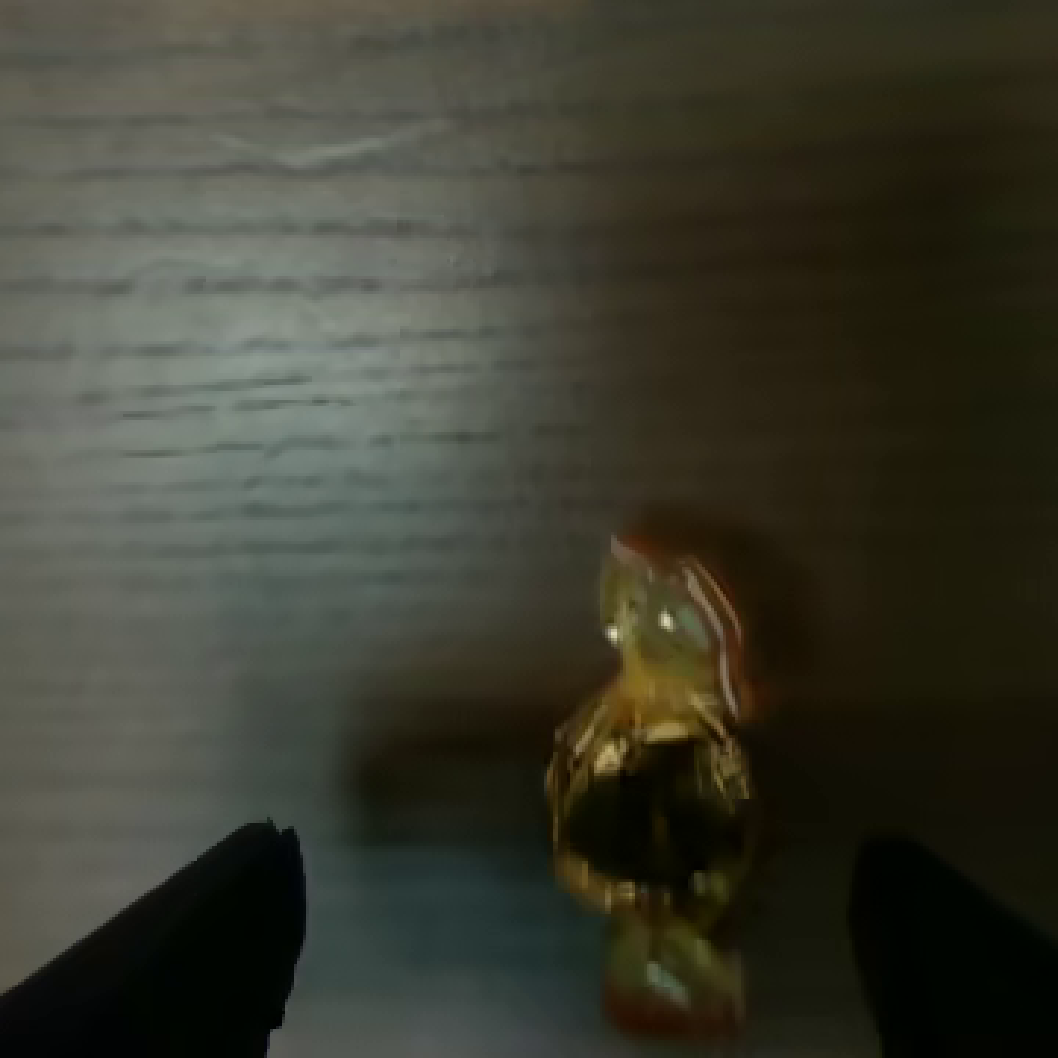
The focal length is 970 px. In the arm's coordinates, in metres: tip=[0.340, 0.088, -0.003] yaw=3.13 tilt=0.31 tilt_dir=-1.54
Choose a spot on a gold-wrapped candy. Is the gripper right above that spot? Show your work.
Gold-wrapped candy: pixel (656, 780)
Spot straight below the gripper: (591, 833)
Gap right in the picture ≈ 0.006 m
Gap up in the picture ≈ 0.006 m
Picture right, in the arm's axes = (cos(yaw), sin(yaw)) = (cos(3.13), sin(3.13)) = (-1.000, 0.012)
Picture up, in the arm's axes = (-sin(yaw), cos(yaw)) = (-0.012, -1.000)
Move = gap right × picture right + gap up × picture up = 0.006 × (-1.000, 0.012) + 0.006 × (-0.012, -1.000) = (-0.006, -0.006) m
Target = tip + move = (0.340, 0.088) + (-0.006, -0.006) = (0.334, 0.082) m
Distance to move = √((-0.006)² + (-0.006)²) = 0.008 m
Lined up (within 0.02 m)? 0.008 < 0.02, so yes
